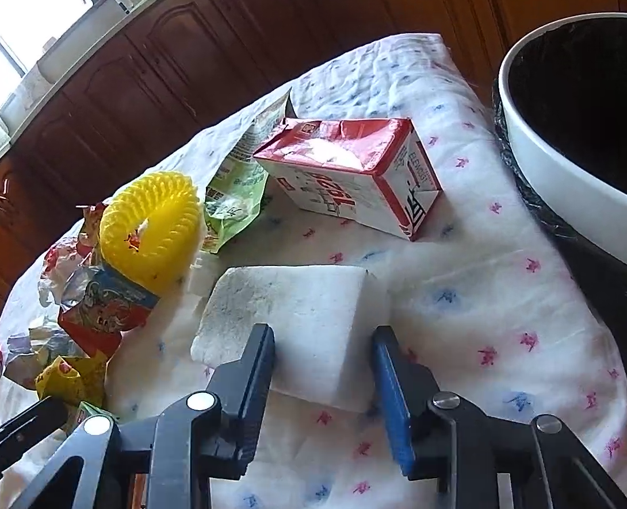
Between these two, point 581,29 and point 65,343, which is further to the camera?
point 65,343

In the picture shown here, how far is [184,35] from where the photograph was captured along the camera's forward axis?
1.140 metres

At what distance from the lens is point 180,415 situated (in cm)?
7.2

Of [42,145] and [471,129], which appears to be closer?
[471,129]

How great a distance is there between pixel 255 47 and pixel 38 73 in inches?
48.89

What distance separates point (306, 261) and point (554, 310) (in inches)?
4.70

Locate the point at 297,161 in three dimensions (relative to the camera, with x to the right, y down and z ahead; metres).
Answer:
(-0.008, -0.043, 0.160)

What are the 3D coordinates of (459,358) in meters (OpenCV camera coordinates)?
(0.052, 0.037, 0.115)

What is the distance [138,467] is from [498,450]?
0.274 feet

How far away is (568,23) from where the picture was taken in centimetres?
14.8

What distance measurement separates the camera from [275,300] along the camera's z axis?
133 mm

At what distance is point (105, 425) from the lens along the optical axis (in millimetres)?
65

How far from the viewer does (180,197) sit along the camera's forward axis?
24.1 centimetres

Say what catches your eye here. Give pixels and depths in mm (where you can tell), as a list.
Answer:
- white sponge block (295, 315): 124 mm
- yellow ribbed ring (151, 234)
- red carton (358, 177): 137 mm

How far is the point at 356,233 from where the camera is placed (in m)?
0.175

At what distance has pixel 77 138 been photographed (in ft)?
4.050

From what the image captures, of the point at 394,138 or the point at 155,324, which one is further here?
the point at 155,324

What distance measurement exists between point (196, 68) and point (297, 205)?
1354 mm
